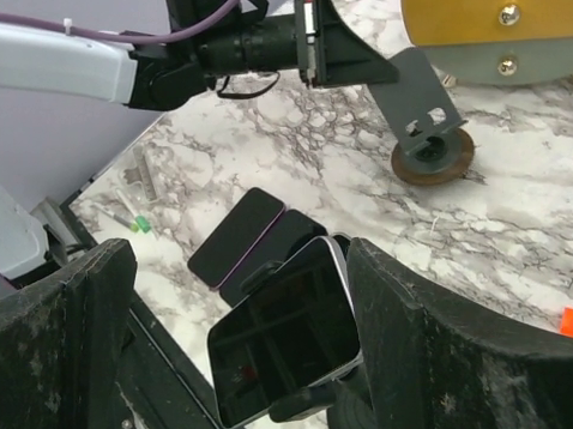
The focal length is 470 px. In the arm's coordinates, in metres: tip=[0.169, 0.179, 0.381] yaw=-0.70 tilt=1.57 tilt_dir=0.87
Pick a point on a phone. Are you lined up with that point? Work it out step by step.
Phone: at (289, 339)
Where the gripper would land if lowered vertically: (338, 371)
Gap right in the picture ≈ -0.028 m
Gap up in the picture ≈ 0.026 m
Picture right, in the arm's axes = (cos(yaw), sin(yaw)) = (cos(-0.70), sin(-0.70)) = (0.765, -0.644)
Picture up, in the arm's axes = (-sin(yaw), cos(yaw)) = (0.644, 0.765)
Move = gap right × picture right + gap up × picture up = -0.028 × (0.765, -0.644) + 0.026 × (0.644, 0.765) = (-0.005, 0.038) m
Target = tip + move = (0.169, 0.179) + (-0.005, 0.038) = (0.164, 0.217) m
Length of the move = √((-0.005)² + 0.038²) = 0.038 m
Lined up (within 0.02 m)? 0.038 ≥ 0.02, so no
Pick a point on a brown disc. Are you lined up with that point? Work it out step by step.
Brown disc: at (459, 167)
Where the gripper would land if lowered vertically: (338, 371)
Gap right in the picture ≈ 0.117 m
Gap up in the picture ≈ 0.269 m
Picture right, in the arm's axes = (cos(yaw), sin(yaw)) = (cos(-0.70), sin(-0.70)) = (0.765, -0.644)
Picture up, in the arm's axes = (-sin(yaw), cos(yaw)) = (0.644, 0.765)
Move = gap right × picture right + gap up × picture up = 0.117 × (0.765, -0.644) + 0.269 × (0.644, 0.765) = (0.263, 0.130) m
Target = tip + move = (0.169, 0.179) + (0.263, 0.130) = (0.432, 0.309) m
Length of the move = √(0.263² + 0.130²) = 0.293 m
Lined up (within 0.02 m)? 0.293 ≥ 0.02, so no
